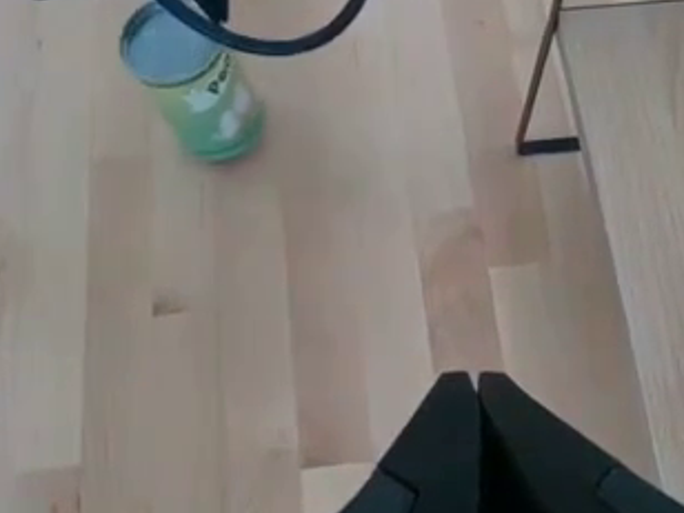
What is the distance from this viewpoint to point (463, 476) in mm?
70

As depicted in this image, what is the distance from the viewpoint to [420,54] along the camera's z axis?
22.87 inches

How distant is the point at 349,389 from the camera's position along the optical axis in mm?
480

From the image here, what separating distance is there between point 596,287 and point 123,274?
33.5 centimetres

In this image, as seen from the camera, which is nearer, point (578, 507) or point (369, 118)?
point (578, 507)

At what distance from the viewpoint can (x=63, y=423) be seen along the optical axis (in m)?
0.487

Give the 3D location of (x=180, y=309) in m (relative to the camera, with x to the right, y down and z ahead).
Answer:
(-0.111, 0.037, 0.512)

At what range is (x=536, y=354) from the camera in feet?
1.570

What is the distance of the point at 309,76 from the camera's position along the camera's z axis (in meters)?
0.581

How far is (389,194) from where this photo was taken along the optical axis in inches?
21.05

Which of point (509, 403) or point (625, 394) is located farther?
point (625, 394)

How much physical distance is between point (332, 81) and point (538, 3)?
0.185 m

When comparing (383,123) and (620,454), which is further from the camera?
(383,123)

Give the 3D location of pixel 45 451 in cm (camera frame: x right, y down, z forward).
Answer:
(-19.2, 12.8, 48.1)

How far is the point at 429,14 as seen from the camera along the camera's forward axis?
0.596m

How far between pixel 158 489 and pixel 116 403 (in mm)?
66

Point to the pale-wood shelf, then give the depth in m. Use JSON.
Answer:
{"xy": [649, 227], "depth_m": 0.351}

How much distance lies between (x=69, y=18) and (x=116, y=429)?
1.138 feet
